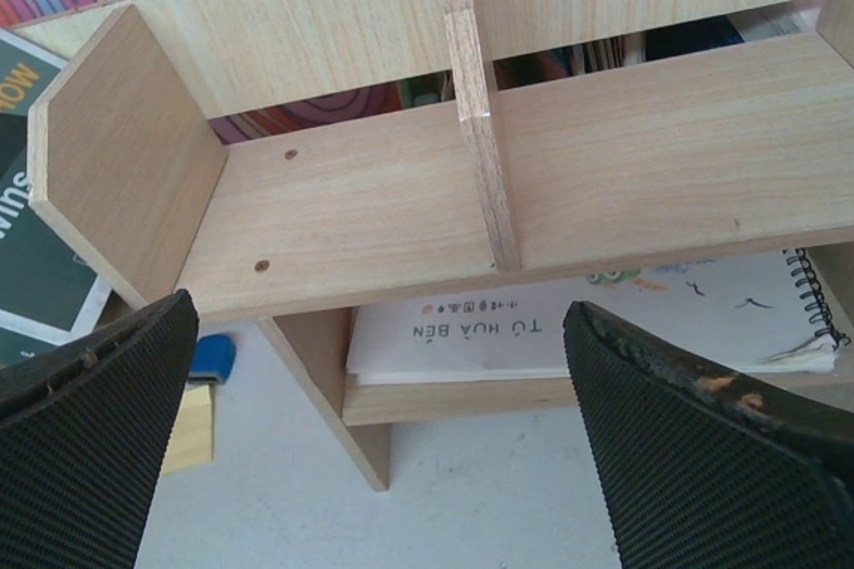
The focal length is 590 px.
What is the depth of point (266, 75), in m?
0.35
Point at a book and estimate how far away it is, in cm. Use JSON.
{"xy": [753, 313], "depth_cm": 33.8}
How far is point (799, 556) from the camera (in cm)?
6.7
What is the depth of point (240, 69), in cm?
35.3
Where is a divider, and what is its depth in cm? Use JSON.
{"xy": [474, 82], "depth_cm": 21.4}
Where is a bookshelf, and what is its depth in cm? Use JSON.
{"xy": [723, 152], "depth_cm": 28.6}
